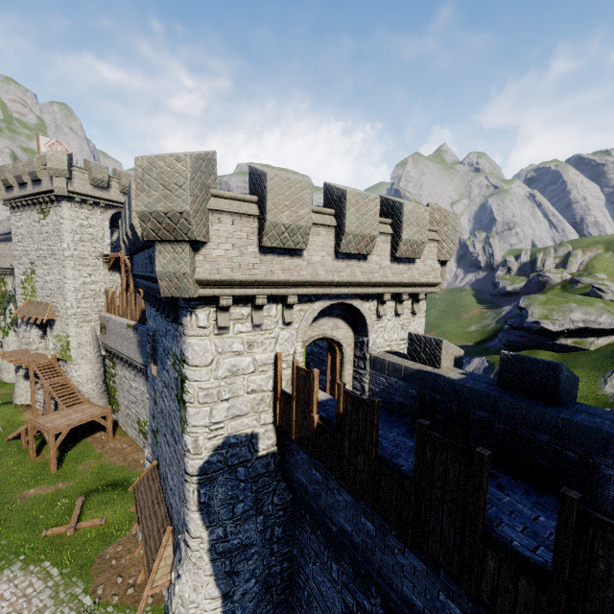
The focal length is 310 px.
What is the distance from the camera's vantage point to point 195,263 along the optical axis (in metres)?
7.33

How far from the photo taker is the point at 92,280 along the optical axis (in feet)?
90.5

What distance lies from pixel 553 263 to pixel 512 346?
35.9 metres

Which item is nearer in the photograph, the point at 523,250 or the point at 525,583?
the point at 525,583

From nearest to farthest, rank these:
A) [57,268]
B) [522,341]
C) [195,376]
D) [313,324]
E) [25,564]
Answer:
1. [195,376]
2. [313,324]
3. [25,564]
4. [57,268]
5. [522,341]

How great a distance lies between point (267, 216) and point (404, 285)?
246 inches

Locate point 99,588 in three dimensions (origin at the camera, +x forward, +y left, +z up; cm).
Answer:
(1398, 946, -1283)

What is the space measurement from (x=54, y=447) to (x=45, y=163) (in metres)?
22.1

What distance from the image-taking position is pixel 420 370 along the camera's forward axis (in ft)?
31.2

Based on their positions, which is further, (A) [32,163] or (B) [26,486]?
(A) [32,163]

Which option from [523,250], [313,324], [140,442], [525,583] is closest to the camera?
[525,583]

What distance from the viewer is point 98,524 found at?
17.3m

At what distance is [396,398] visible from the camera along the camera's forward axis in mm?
10367

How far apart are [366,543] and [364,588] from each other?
1.69 meters

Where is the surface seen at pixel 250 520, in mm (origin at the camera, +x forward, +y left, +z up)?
(9266, 1694, -6443)

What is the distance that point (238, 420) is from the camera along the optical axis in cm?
889

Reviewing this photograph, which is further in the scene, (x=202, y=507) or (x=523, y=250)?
(x=523, y=250)

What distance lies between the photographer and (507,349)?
46.4 metres

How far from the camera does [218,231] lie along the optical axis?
755 centimetres

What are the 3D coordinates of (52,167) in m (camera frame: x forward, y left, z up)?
(24.06, 19.96, 10.94)

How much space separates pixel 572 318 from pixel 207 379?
1900 inches

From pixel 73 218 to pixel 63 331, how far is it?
32.1ft

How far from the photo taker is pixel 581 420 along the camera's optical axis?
20.9ft
